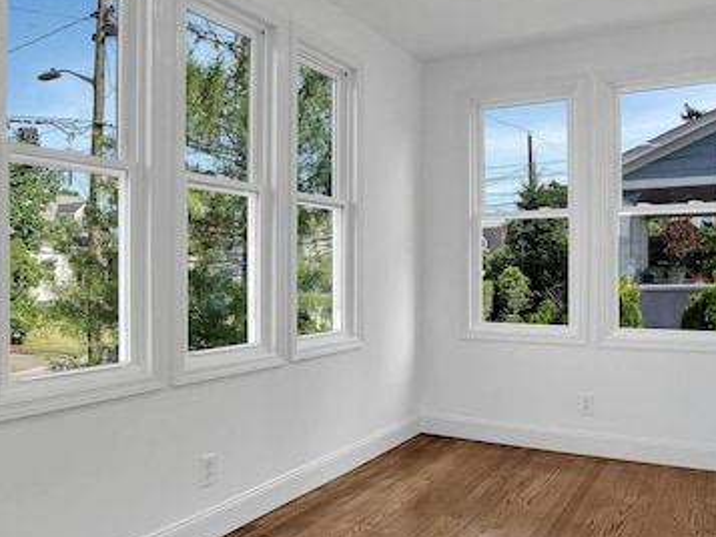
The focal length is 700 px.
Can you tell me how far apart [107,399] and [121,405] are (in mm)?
81

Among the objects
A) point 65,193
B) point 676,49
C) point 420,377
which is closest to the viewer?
point 65,193

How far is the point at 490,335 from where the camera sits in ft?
15.8

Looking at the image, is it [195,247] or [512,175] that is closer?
[195,247]

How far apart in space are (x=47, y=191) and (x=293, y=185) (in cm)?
139

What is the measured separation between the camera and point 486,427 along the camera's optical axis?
480cm

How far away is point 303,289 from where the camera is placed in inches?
153

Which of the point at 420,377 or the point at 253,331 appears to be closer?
the point at 253,331

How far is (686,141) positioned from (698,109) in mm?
202

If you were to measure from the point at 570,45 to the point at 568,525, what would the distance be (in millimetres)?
2974

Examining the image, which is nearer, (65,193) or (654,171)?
(65,193)

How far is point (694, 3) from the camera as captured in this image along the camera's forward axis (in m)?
3.98

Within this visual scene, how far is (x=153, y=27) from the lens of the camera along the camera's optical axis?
2732 millimetres

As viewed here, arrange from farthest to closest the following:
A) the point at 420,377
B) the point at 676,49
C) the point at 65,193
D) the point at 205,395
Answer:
the point at 420,377
the point at 676,49
the point at 205,395
the point at 65,193

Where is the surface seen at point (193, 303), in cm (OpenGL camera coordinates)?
(-73, -16, -306)

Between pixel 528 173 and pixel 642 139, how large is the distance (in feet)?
2.41

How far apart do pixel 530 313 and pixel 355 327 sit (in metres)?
1.30

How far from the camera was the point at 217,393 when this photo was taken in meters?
3.07

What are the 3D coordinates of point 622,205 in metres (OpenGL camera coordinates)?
(1.66, 0.40, -4.45)

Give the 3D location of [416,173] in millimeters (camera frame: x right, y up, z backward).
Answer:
(409, 676, -4964)

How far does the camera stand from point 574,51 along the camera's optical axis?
4.55 m

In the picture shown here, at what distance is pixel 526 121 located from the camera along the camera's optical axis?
4.80 m

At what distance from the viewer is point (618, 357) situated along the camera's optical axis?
4.43m
